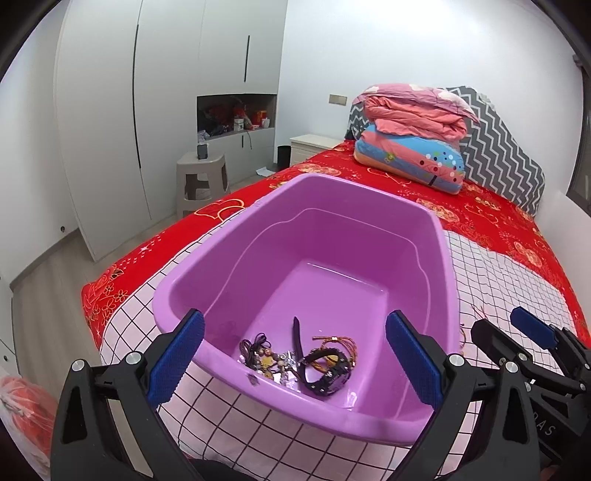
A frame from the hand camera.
point (283,242) vs point (276,166) nearer ... point (283,242)
the purple tub @ (207,252) vs point (232,258) nearer ... the purple tub @ (207,252)
point (239,181) vs point (382,246) nearer ... point (382,246)
point (379,280) vs point (450,285) nearer ... point (450,285)
the purple tub @ (207,252)–point (239,181) distance ... 81.5 inches
measured distance point (276,166) to point (379,280) ... 87.7 inches
point (283,242) to point (450,285) straight line ... 10.4 inches
